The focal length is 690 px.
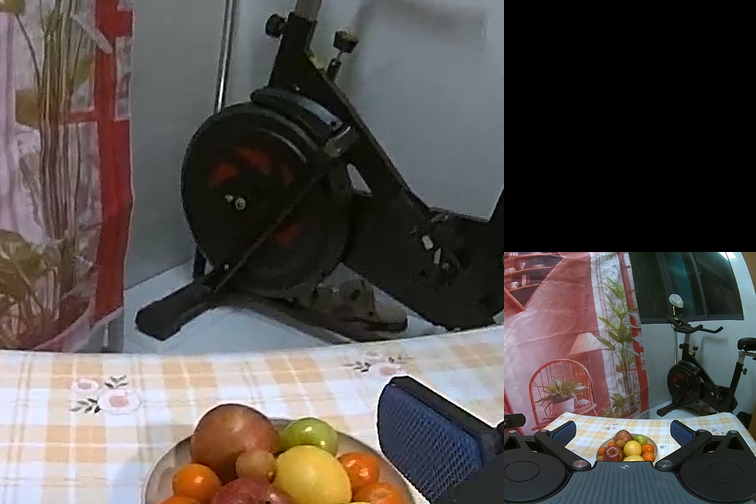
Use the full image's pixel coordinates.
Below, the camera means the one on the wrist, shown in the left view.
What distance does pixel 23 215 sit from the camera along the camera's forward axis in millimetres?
992

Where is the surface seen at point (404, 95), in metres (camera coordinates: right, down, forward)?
(0.385, -0.380, 1.655)

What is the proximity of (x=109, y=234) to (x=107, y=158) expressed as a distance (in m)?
0.144

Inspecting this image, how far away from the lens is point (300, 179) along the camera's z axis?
1.529 m

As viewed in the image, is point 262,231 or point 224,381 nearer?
point 224,381

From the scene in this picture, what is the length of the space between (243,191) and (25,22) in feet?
2.714

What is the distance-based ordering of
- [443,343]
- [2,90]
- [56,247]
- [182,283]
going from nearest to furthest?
[443,343], [2,90], [56,247], [182,283]

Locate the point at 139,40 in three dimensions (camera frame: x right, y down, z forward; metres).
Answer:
(-0.267, -0.513, 1.603)

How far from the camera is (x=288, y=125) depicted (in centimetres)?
151.4

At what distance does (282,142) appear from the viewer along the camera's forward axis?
1.533m

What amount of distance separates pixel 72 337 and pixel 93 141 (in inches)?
13.63

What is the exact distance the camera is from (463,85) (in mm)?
1556

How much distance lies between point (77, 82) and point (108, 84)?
86mm

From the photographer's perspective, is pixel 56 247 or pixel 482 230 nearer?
pixel 56 247

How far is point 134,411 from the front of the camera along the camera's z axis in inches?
23.00

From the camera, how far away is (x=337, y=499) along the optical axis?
0.446 m

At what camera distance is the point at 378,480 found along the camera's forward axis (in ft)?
1.629
